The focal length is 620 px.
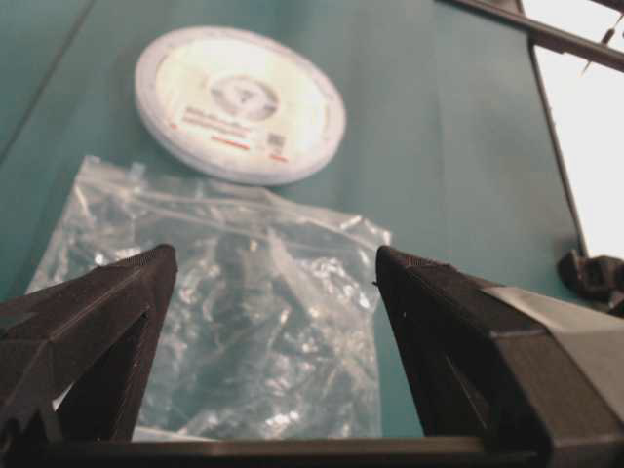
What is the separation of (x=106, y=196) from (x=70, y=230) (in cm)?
3.7

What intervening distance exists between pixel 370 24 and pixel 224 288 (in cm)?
37.9

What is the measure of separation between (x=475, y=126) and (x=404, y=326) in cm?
50.1

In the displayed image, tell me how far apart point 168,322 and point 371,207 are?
0.644ft

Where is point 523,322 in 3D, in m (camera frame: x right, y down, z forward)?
(0.033, 0.014, 0.093)

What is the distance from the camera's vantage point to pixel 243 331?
1.293 feet

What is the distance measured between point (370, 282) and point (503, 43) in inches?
16.50

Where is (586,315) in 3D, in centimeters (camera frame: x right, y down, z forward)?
(4.4, 1.3, 9.5)

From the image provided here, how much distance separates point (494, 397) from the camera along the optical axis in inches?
3.43

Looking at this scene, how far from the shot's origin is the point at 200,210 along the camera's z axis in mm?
444

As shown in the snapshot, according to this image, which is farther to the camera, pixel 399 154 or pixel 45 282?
pixel 399 154

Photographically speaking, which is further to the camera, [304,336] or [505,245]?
[505,245]

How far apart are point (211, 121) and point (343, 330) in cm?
19.6

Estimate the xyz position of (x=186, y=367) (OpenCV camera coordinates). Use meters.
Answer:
(-0.068, 0.082, 0.369)

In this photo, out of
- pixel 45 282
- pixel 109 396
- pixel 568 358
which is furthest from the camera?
pixel 45 282

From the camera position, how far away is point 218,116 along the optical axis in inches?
19.54

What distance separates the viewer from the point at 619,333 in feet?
0.29

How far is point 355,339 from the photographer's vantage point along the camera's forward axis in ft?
1.37

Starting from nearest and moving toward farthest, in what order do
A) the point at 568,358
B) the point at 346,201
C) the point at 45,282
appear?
the point at 568,358 < the point at 45,282 < the point at 346,201

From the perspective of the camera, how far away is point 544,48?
75.0 cm

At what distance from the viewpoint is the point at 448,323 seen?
4.18 inches

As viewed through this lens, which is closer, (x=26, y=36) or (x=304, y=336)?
(x=304, y=336)

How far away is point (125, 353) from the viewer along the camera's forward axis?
131 millimetres
